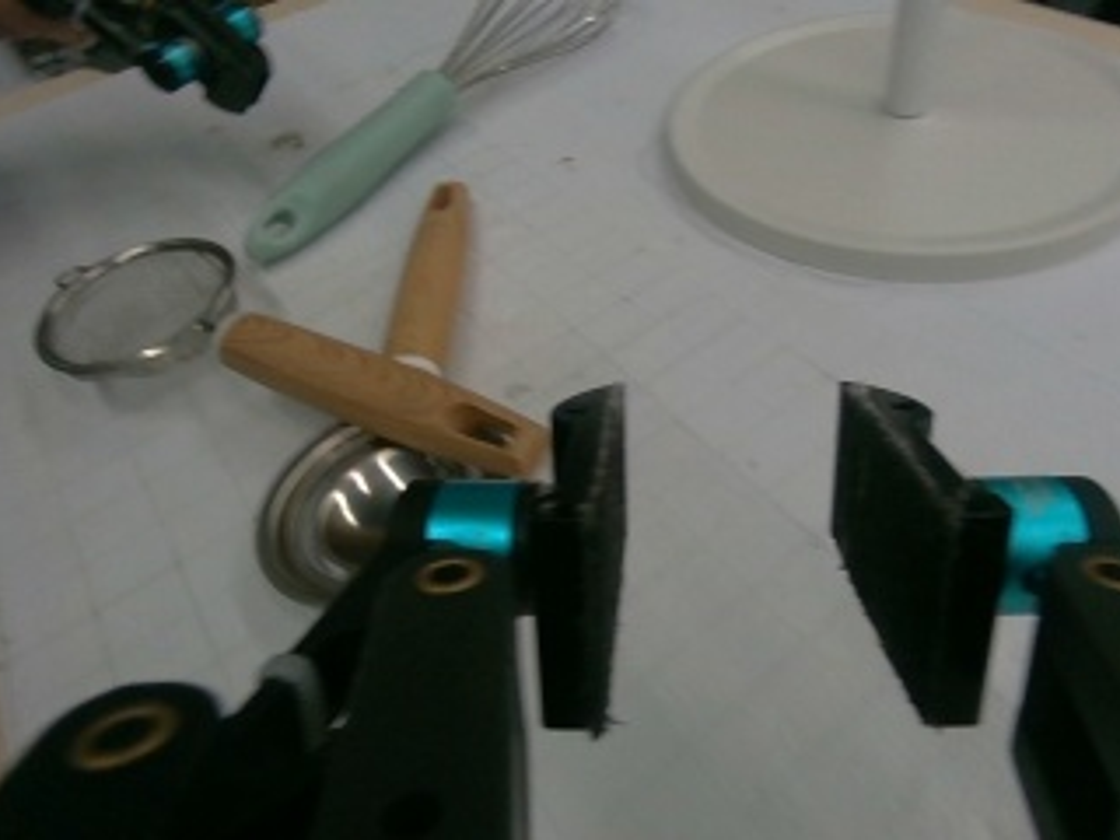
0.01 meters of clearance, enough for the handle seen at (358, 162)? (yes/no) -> No
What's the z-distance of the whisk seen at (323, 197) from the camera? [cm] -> Around 33 centimeters
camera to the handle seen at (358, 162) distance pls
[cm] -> Around 34 centimeters
